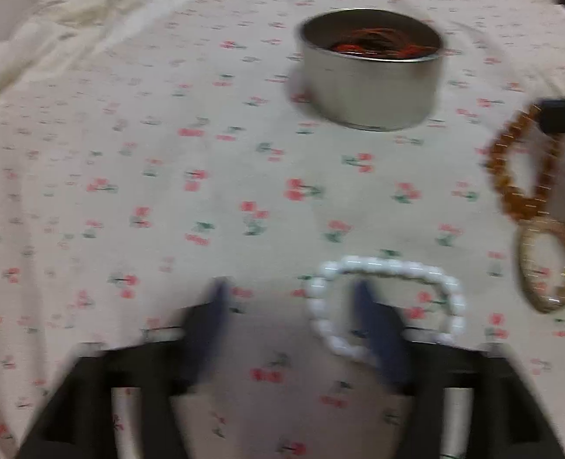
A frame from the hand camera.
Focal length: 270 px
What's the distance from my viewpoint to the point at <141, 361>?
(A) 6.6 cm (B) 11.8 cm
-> (A)
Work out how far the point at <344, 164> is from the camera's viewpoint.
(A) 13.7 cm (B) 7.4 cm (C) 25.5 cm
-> (A)
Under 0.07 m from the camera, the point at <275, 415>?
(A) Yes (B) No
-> (B)
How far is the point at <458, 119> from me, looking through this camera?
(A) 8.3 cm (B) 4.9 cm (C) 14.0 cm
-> (C)
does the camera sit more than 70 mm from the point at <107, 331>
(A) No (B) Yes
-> (B)
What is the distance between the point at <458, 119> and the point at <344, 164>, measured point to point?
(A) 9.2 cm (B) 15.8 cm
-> (A)
